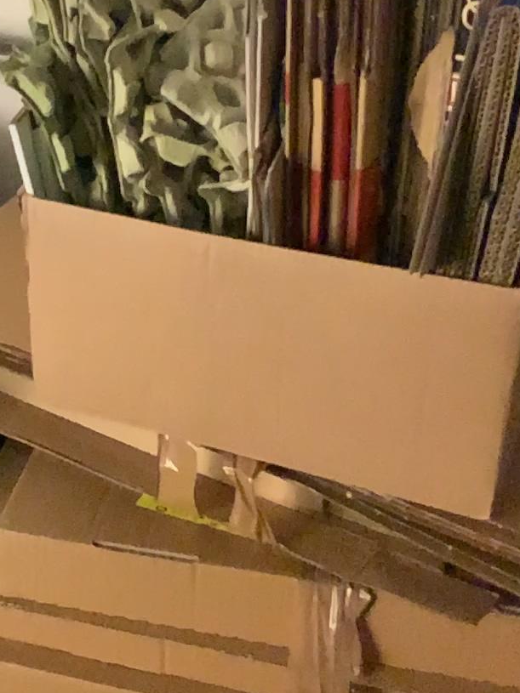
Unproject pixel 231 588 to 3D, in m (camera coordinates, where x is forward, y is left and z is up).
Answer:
(1.10, 0.02, -0.19)

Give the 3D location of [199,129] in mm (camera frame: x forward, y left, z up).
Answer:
(1013, 45, 163)

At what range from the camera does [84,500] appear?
1.16m

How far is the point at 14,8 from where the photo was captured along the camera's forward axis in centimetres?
151

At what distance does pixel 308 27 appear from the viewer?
92 centimetres

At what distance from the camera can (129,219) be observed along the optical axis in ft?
3.39

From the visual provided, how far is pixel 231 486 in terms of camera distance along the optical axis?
3.75 feet

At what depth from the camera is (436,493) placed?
104 cm

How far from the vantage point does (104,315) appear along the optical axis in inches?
41.6

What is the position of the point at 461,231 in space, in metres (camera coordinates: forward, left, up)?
(0.93, -0.14, 0.08)

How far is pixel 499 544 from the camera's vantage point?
105cm

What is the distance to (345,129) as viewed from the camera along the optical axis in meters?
0.95
